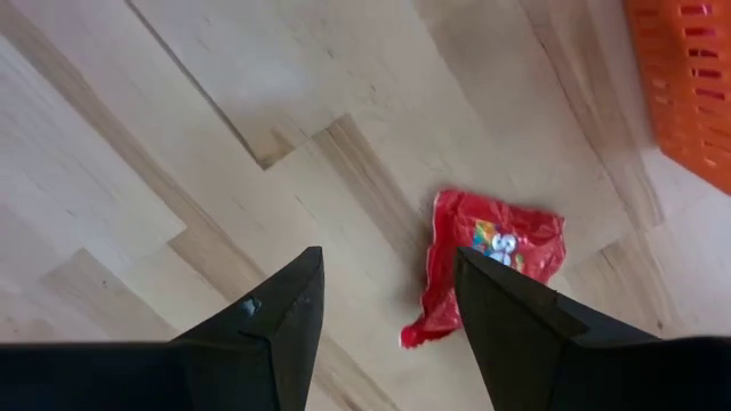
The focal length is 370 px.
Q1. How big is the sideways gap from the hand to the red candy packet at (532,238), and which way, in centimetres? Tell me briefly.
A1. Looks like 6.7 cm right.

